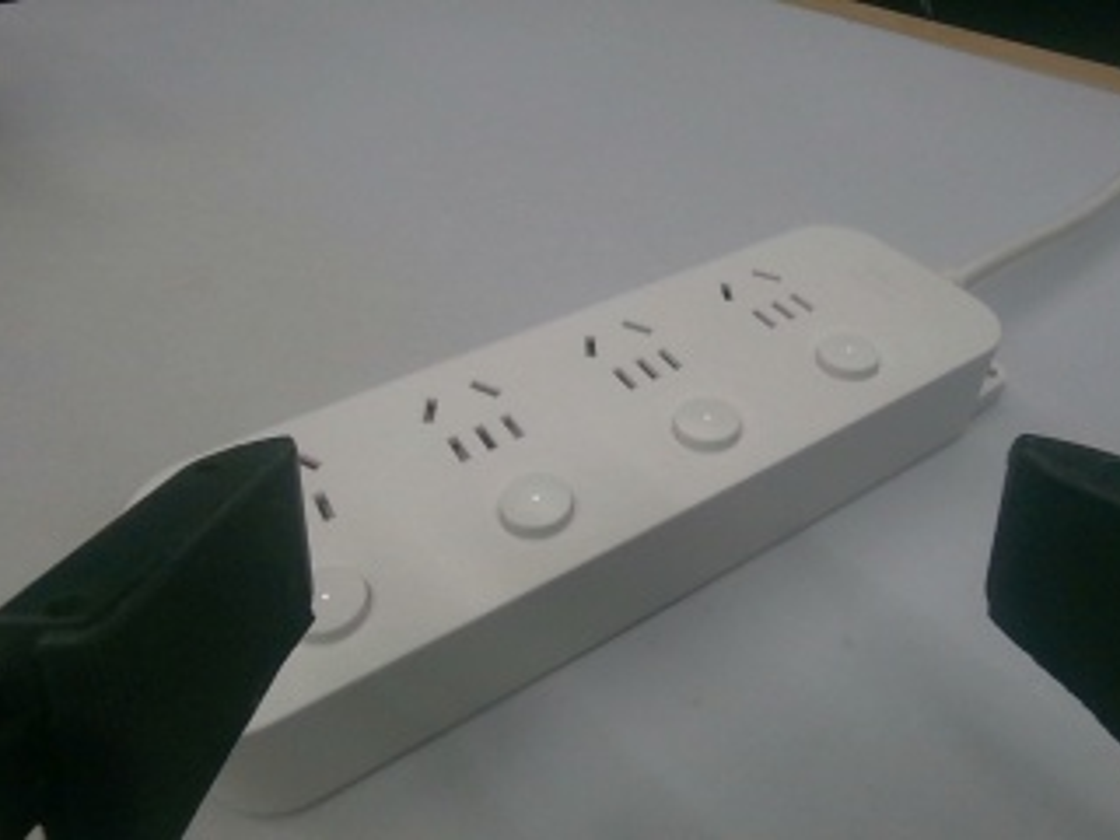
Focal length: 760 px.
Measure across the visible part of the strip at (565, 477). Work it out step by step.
Physical span ≈ 7.3 cm
Edge pixels: (491, 343), (644, 618)
Span in the image = √((644 - 491)² + (618 - 343)²) = 315 px
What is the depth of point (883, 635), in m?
0.16
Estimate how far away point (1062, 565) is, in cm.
8.0
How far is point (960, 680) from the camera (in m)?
0.15
